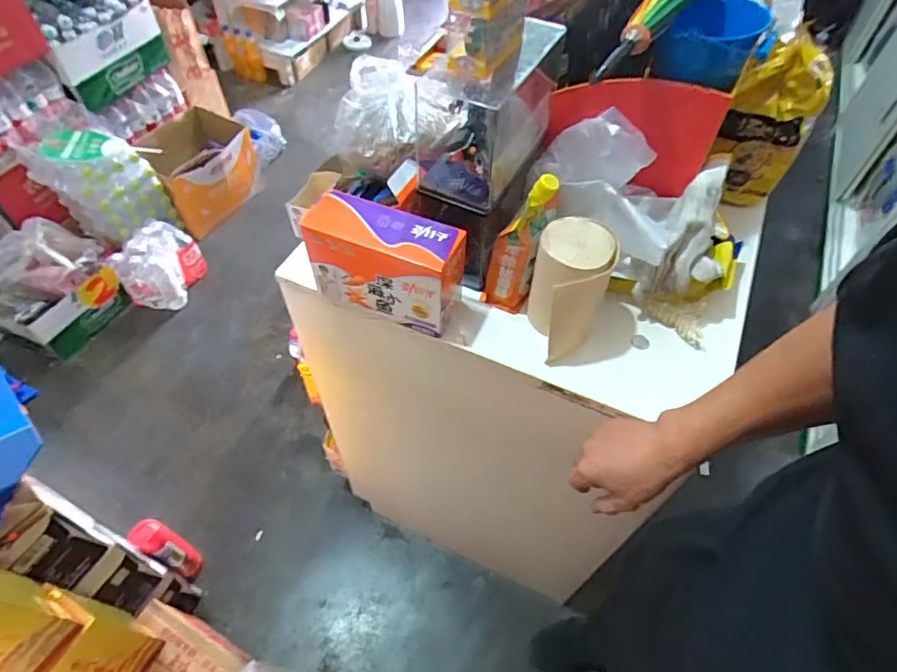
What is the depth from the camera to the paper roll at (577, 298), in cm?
65.7
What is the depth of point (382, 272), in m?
0.636
